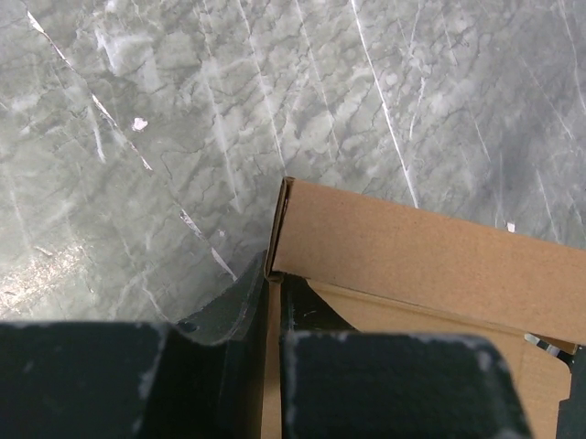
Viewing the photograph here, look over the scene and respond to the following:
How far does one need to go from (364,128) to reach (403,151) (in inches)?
1.16

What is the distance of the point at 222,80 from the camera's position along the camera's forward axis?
0.584ft

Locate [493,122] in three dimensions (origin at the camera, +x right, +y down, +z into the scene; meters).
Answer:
(0.146, -0.072, 0.257)

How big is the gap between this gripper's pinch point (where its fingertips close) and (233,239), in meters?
0.032

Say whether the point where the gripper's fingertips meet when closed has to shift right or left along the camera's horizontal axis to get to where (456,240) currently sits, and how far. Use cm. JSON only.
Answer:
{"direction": "right", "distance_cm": 5.3}

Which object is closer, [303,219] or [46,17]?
[303,219]

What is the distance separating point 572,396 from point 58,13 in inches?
10.91

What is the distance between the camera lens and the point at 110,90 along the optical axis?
0.514 feet

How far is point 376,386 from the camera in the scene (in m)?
0.030

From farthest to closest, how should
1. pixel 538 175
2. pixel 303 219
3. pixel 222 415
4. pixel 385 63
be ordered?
1. pixel 538 175
2. pixel 385 63
3. pixel 303 219
4. pixel 222 415

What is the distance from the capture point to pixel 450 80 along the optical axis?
9.61 inches

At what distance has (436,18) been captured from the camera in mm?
246

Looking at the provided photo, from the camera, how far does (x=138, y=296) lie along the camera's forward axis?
15.1 cm

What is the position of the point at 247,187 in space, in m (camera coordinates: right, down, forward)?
(-0.022, -0.017, 0.176)

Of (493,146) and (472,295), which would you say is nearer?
(472,295)

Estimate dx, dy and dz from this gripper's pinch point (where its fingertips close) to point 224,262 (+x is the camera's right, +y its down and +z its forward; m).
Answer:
(-0.025, 0.001, 0.018)

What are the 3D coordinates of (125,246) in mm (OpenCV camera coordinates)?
(-70, 10, 151)

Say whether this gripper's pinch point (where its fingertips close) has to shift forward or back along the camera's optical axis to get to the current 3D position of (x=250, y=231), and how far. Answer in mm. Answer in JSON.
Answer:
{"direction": "forward", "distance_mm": 25}

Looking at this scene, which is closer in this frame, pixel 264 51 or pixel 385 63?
pixel 264 51

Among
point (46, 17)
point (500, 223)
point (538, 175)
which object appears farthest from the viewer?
point (538, 175)

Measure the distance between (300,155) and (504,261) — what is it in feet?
0.371

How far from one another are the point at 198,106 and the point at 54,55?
0.061 meters

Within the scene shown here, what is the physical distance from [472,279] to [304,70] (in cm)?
14.5

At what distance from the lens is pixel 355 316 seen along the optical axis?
0.154 meters

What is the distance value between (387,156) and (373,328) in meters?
0.105

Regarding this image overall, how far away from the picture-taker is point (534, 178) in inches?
10.50

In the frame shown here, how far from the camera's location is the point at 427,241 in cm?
10.2
